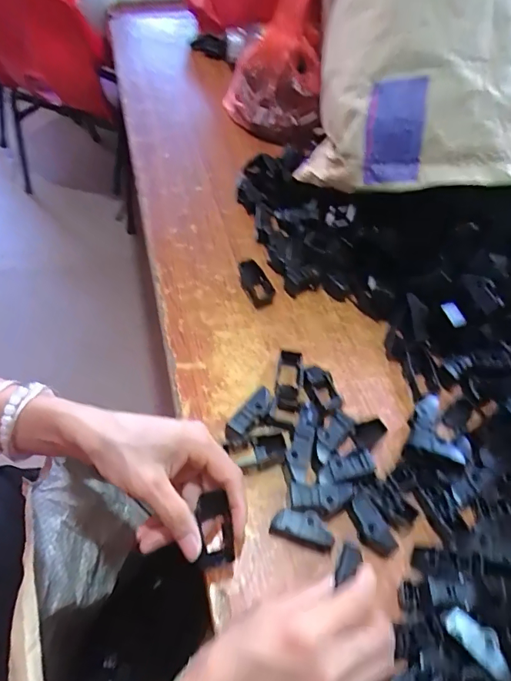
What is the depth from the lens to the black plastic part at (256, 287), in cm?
47.6
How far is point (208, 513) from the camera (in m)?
0.302
